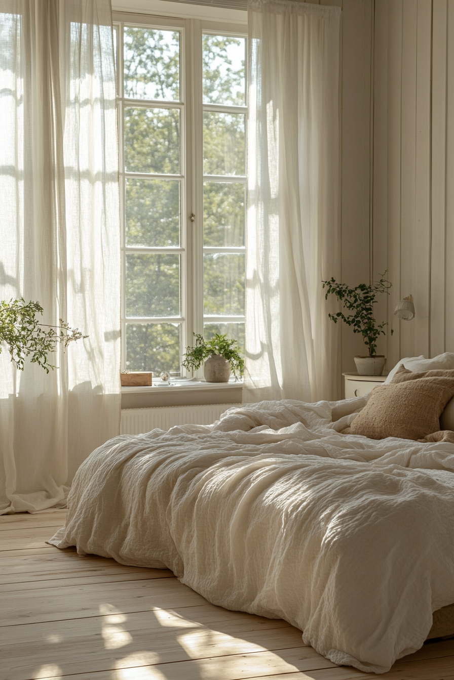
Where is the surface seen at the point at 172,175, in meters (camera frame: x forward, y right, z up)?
(4.79, -0.36, 1.09)

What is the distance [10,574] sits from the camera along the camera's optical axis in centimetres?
282

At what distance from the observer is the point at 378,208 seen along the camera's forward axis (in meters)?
5.00

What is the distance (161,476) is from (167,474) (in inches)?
1.2

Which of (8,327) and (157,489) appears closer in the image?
(157,489)

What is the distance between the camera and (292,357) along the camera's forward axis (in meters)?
4.70

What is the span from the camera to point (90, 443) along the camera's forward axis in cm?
425

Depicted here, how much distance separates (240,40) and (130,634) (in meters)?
4.06

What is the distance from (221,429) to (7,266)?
1.68 m

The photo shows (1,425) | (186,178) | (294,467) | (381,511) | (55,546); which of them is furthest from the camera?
(186,178)

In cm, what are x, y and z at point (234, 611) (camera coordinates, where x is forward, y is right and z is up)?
(238, 2, -89)

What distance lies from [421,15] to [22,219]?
9.01 ft

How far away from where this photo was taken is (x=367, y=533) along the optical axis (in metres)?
1.96

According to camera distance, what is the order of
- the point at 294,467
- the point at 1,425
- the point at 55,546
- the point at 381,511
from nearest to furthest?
the point at 381,511 < the point at 294,467 < the point at 55,546 < the point at 1,425

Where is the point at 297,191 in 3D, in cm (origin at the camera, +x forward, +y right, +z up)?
(468, 45, 96)

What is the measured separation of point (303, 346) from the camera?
15.4 ft

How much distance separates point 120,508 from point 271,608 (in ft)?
2.95

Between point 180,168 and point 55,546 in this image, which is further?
point 180,168

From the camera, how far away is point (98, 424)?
4.27 metres

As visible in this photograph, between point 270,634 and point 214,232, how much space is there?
10.5ft

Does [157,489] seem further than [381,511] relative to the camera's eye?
Yes

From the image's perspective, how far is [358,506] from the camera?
2.04m

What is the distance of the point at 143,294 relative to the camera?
4.79m
